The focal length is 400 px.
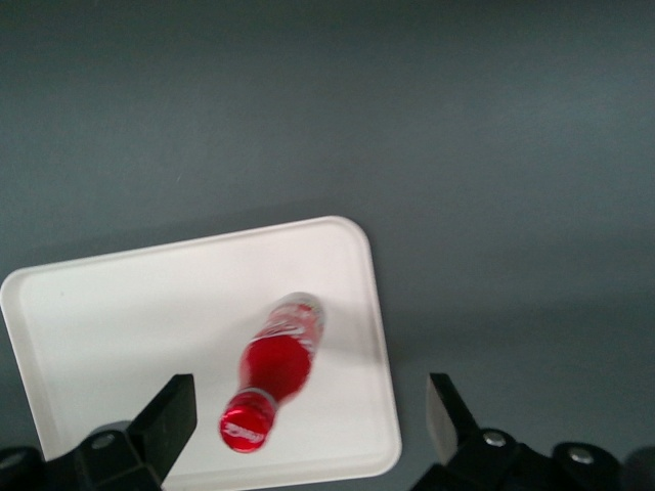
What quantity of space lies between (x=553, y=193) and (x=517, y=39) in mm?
122

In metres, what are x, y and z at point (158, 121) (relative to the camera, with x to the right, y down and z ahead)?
(-0.141, -0.102, 0.318)

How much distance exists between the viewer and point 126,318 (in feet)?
1.12

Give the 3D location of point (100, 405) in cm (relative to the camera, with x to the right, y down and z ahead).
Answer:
(-21.0, 14.5, 35.5)

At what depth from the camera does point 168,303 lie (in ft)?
1.11

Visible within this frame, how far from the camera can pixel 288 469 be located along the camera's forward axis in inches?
14.04

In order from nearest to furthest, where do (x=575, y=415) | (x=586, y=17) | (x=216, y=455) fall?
(x=586, y=17) → (x=575, y=415) → (x=216, y=455)

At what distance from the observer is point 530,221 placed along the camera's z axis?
1.031ft

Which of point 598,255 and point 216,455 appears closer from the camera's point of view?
point 598,255

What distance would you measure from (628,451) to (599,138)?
26.7cm

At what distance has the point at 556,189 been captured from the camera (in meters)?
0.31

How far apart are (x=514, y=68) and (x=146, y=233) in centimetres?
32.3

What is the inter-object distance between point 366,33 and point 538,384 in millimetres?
321

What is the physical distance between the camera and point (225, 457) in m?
0.36

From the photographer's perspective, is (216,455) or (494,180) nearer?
(494,180)

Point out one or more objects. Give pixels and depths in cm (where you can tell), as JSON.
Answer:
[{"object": "coke bottle", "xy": [274, 368]}, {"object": "tray", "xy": [124, 317], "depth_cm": 34.2}]

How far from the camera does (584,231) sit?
313 mm

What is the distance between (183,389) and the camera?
13.3 cm
